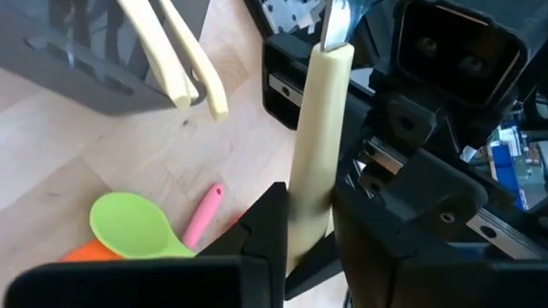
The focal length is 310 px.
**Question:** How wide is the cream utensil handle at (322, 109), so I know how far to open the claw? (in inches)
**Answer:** 0.5in

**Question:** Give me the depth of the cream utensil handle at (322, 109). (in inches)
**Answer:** 3.5in

